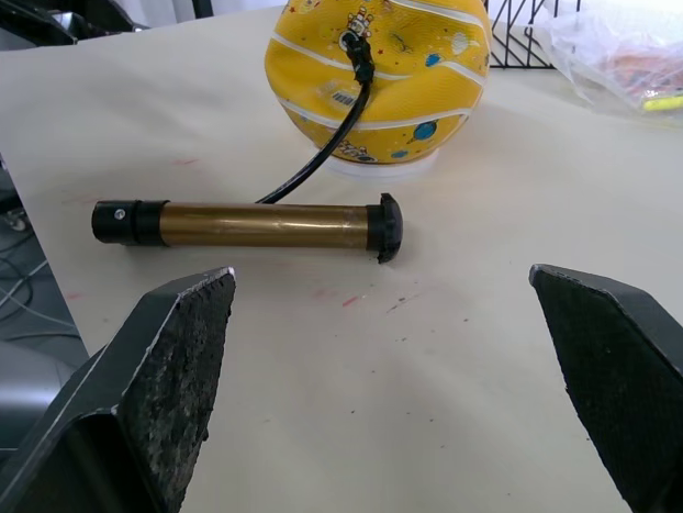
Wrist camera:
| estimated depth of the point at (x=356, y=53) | 31 cm |
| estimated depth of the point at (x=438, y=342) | 23 cm |
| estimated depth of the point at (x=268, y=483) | 18 cm |
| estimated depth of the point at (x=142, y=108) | 48 cm |
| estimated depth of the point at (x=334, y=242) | 27 cm |
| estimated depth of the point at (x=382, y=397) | 21 cm |
